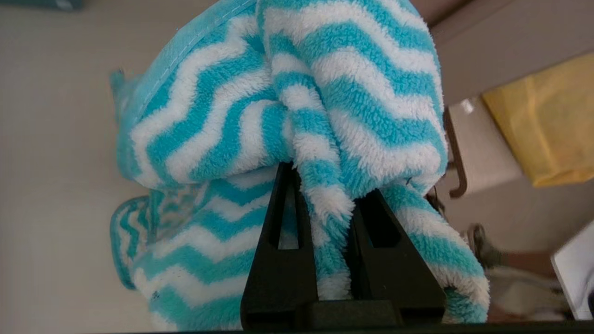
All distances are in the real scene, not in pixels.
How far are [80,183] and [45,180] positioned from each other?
0.028 meters

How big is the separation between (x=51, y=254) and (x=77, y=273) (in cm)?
3.0

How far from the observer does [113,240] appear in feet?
1.001

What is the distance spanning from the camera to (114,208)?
309 millimetres

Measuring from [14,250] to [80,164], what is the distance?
9.4 cm

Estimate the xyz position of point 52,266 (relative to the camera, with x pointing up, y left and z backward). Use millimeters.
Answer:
(-93, 236, -283)

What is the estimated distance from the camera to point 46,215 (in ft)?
0.934

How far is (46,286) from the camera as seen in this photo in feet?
0.915

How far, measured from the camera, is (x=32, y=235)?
27.9cm

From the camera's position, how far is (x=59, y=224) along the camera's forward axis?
289mm

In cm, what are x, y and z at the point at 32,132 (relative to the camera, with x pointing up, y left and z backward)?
(3.6, 25.7, -28.4)

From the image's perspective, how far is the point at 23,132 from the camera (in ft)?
0.921

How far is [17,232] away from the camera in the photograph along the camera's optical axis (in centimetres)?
27.4

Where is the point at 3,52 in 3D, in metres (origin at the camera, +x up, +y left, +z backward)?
(0.110, 0.276, -0.276)

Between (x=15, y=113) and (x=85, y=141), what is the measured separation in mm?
60

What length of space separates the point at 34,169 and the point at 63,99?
74 millimetres

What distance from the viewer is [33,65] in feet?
0.939

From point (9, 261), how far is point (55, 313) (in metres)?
0.064
